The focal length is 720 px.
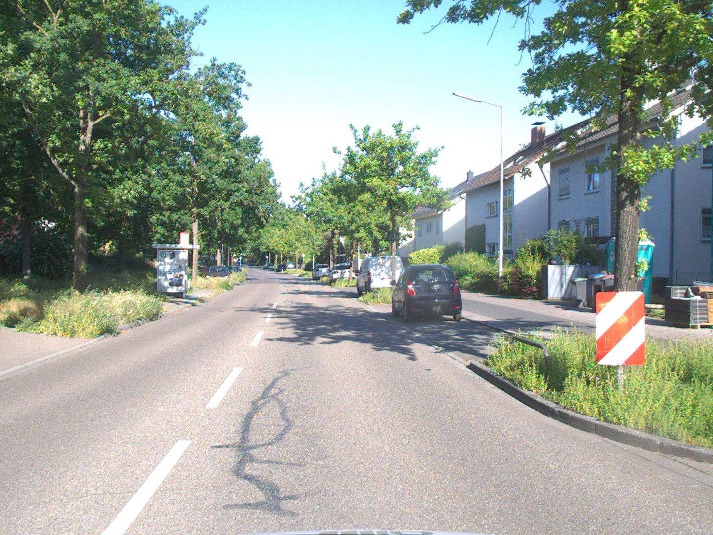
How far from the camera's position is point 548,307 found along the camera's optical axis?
2326 cm

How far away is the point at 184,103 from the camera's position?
65.4 ft

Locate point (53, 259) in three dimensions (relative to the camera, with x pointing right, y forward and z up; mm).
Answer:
(-18982, 44630, 487)

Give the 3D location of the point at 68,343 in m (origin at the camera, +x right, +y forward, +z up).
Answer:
(-5.83, 14.43, -1.46)

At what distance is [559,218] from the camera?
133 ft

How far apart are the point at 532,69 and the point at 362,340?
7.68m

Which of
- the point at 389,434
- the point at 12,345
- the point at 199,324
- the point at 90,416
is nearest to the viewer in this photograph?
the point at 389,434

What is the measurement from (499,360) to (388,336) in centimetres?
605

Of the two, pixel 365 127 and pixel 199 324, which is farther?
pixel 365 127

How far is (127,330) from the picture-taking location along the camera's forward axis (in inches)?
702

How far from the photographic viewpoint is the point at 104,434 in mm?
6533

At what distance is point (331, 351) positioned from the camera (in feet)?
42.5

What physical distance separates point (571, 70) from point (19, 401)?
7.38m

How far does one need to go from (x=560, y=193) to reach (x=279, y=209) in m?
34.6

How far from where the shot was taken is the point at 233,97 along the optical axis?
2101 cm

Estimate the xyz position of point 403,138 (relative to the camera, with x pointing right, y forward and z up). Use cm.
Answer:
(190, 2923, 497)

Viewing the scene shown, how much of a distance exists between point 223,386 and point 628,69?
243 inches

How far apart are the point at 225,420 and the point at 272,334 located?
8.86 metres

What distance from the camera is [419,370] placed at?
10.7 meters

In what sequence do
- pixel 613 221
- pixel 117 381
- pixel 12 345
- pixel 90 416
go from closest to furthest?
pixel 90 416 < pixel 117 381 < pixel 12 345 < pixel 613 221

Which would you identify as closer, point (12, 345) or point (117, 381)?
point (117, 381)

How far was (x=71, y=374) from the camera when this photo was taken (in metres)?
10.4

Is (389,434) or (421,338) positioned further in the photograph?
(421,338)
